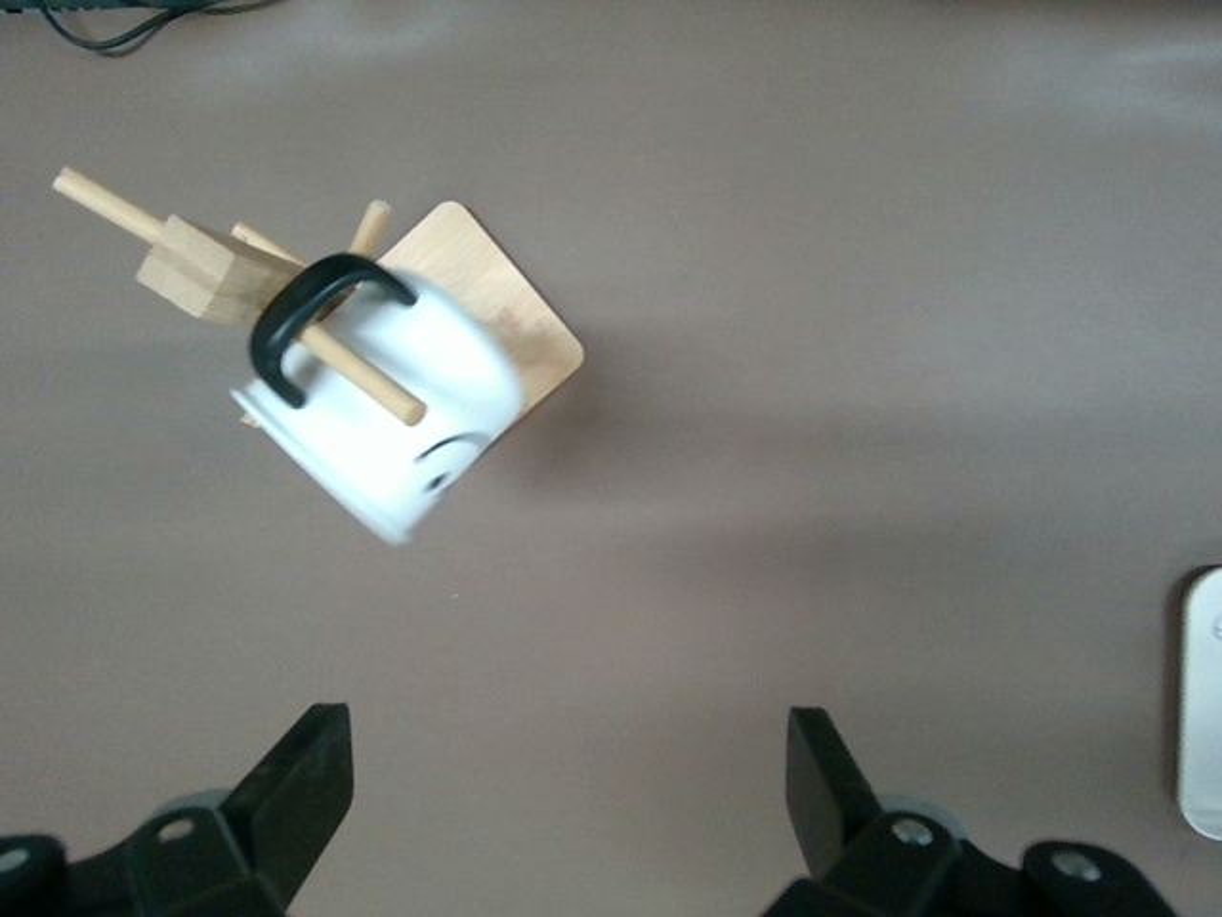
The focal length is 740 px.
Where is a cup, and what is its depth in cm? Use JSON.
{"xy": [388, 469], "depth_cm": 29.3}
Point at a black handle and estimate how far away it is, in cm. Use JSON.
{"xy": [308, 295], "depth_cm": 26.1}
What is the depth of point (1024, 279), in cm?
56.2
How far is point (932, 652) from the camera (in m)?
0.586
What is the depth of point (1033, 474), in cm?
57.3
